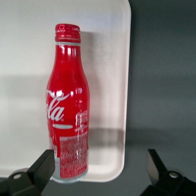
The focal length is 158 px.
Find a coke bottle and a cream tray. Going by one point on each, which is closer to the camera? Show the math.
Coke bottle: pixel (67, 110), depth ≈ 17.2 cm
Cream tray: pixel (13, 61), depth ≈ 21.4 cm
Depths: 17.2 < 21.4
Closer to the camera: coke bottle
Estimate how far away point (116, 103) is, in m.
0.223
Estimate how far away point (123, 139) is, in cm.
23.3
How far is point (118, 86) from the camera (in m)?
0.218
